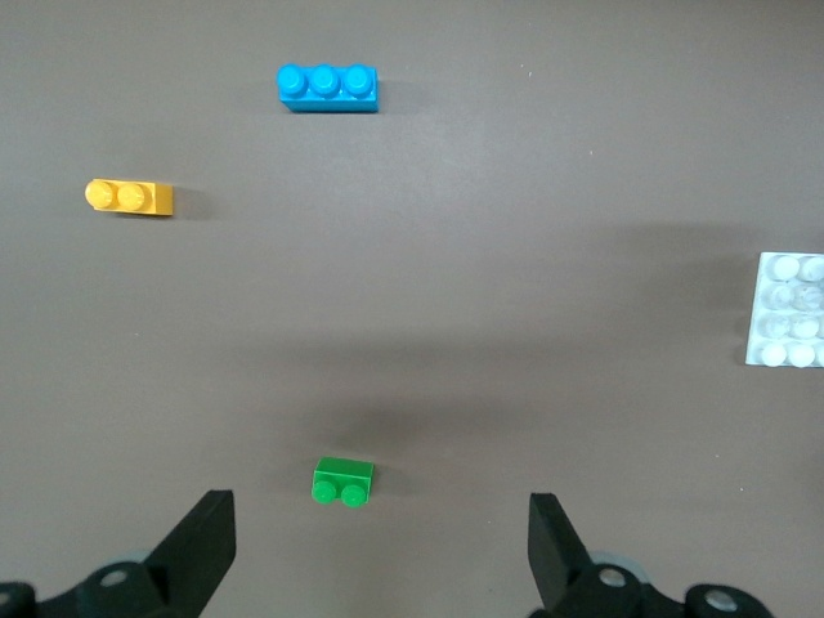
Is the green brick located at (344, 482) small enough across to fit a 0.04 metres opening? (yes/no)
no
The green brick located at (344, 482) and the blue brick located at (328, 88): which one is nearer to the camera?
the blue brick
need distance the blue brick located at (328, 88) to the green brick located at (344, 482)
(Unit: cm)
40.1 centimetres
